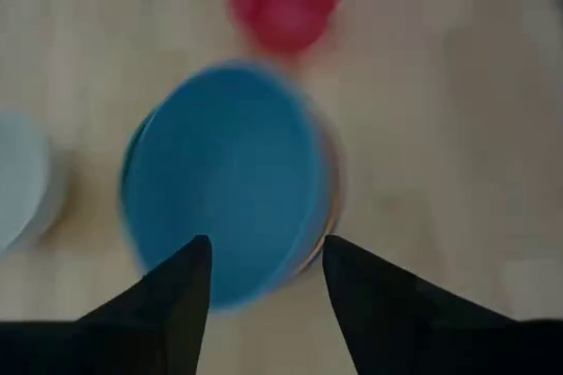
How far to go forward till I'm level with the blue bowl @ <229, 182>, in inches?
5.2
is the gripper right of the blue bowl @ <229, 182>
Yep
